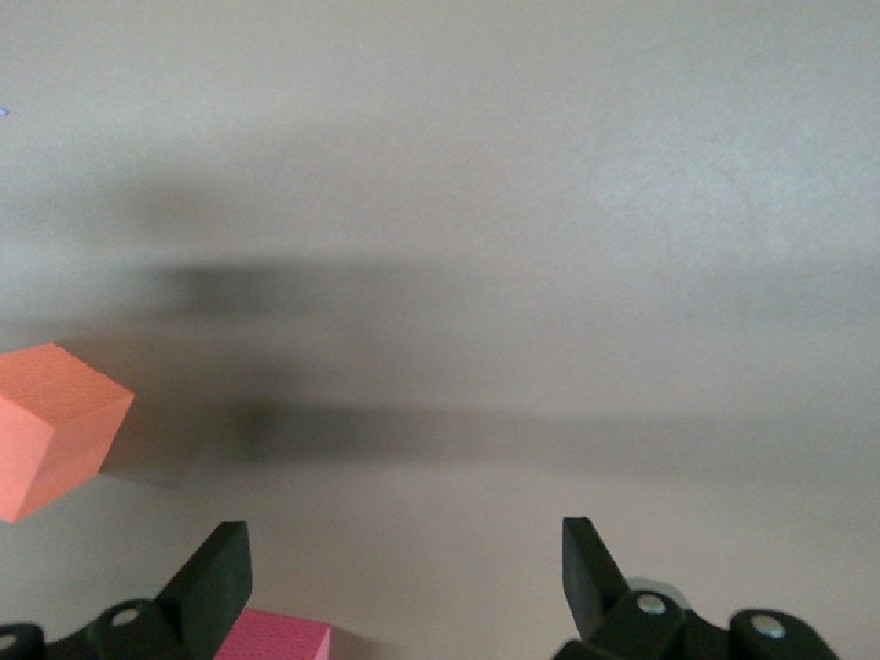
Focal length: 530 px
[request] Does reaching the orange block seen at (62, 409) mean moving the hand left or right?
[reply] left
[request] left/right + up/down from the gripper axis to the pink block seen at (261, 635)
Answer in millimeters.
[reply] left: 96 / down: 138
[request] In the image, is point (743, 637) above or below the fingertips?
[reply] below
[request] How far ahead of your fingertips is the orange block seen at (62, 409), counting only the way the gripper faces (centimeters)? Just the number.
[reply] 11.1
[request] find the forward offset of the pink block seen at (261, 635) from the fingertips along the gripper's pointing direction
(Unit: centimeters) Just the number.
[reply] 13.6
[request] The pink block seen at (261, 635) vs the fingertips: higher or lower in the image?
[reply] lower
